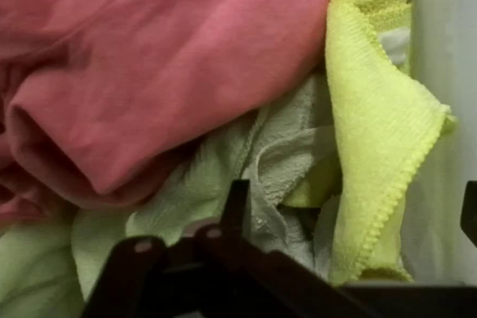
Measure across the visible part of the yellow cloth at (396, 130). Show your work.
Physical size: about 4.0 cm
Edge pixels: (335, 132), (444, 130)
Size in pixels = sqrt((444 - 335)^2 + (132 - 130)^2) = 109 px
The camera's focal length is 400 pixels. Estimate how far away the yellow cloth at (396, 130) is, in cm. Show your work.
Depth = focal length * physical size / size in pixels = 400 * 4.0 / 109 = 14.7 cm
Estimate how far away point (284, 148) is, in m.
0.19
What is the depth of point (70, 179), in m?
0.17
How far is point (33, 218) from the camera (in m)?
0.19
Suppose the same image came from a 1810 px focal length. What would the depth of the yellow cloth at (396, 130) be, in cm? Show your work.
Depth = focal length * physical size / size in pixels = 1810 * 4.0 / 109 = 66.4 cm
